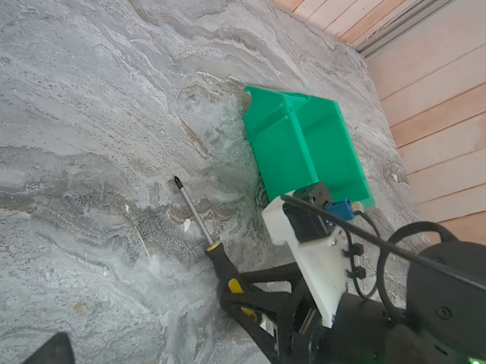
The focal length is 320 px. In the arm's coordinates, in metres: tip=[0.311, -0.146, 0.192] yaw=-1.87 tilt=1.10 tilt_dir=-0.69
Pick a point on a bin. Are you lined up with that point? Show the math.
Bin: at (280, 149)
Where the gripper would land if lowered straight down: (69, 352)
Gap right in the image ≈ 0.178 m
Gap up in the image ≈ 0.197 m
Image right, in the arm's axes = (cos(yaw), sin(yaw)) = (cos(-1.87), sin(-1.87)) = (-0.295, -0.956)
Image up, in the arm's axes = (-sin(yaw), cos(yaw)) = (0.956, -0.295)
Move = gap right × image right + gap up × image up = 0.178 × (-0.295, -0.956) + 0.197 × (0.956, -0.295) = (0.136, -0.228) m
Target = tip + move = (0.311, -0.146) + (0.136, -0.228) = (0.447, -0.374) m
Distance to move = √(0.136² + (-0.228)²) = 0.265 m
Lined up (within 0.02 m)? 0.265 ≥ 0.02, so no
